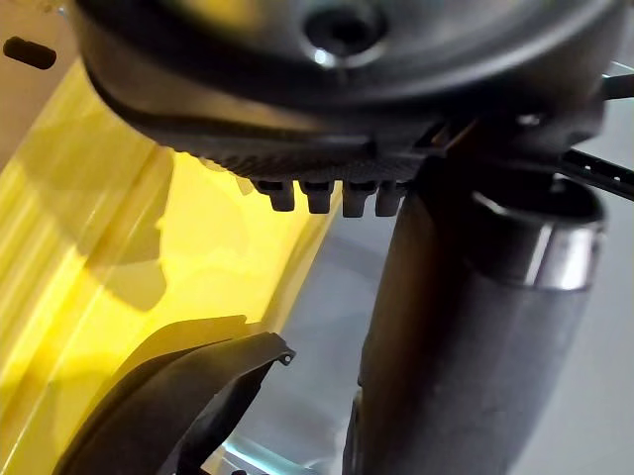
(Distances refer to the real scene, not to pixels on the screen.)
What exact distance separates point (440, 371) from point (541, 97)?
0.048 metres

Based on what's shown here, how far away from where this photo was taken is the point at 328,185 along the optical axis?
0.111 meters

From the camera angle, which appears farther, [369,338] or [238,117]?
[369,338]

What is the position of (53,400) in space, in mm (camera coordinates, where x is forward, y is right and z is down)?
(103, -97, 52)

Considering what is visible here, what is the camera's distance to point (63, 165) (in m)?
0.096

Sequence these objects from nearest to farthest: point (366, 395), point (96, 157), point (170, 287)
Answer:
point (366, 395) → point (96, 157) → point (170, 287)

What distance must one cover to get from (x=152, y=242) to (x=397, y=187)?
0.102 metres

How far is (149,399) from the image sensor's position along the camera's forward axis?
11.6cm

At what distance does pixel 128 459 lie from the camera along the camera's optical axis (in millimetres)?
103

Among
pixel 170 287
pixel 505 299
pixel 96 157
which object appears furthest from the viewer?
pixel 170 287

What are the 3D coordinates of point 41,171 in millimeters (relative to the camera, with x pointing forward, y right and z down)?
(96, -95, -27)

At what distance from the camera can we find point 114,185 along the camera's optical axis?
0.321 feet

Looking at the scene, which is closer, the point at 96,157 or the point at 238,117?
the point at 238,117

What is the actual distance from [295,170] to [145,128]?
3.1cm

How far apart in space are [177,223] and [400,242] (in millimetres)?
112

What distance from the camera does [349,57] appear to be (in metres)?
0.043

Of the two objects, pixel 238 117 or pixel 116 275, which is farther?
pixel 116 275

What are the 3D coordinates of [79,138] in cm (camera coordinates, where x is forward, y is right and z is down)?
(9.8, -8.3, -3.8)

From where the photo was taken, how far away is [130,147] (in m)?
0.100

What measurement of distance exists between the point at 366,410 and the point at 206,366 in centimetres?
10.2

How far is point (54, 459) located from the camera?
0.112 meters

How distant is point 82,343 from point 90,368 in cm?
1.4

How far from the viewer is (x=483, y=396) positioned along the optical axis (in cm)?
5.0
